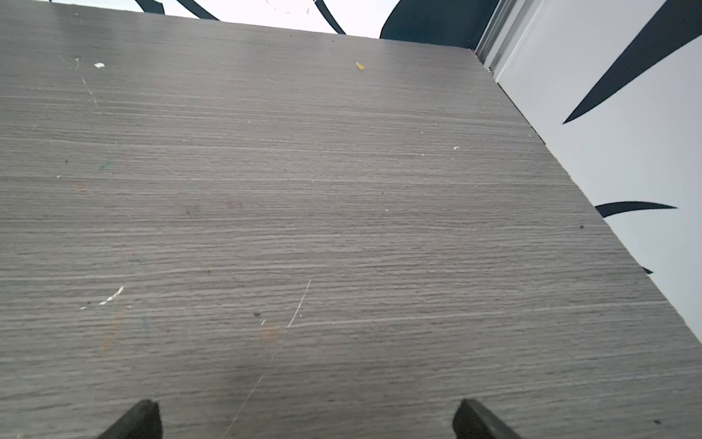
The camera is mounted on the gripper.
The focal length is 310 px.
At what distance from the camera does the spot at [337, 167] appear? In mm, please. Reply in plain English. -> Roughly 233 millimetres.
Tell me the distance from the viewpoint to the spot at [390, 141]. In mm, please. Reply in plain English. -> Close to 270 millimetres.
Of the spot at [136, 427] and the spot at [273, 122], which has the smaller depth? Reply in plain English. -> The spot at [136, 427] is the nearer one.
